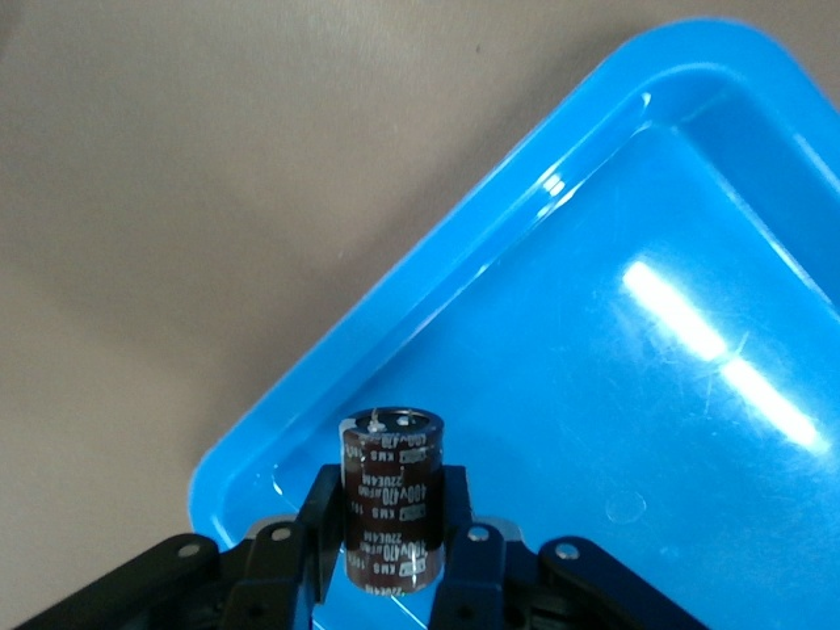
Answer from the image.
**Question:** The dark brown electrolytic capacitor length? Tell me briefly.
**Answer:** It comes to about 52 mm.

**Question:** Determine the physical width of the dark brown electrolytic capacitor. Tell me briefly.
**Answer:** About 27 mm across.

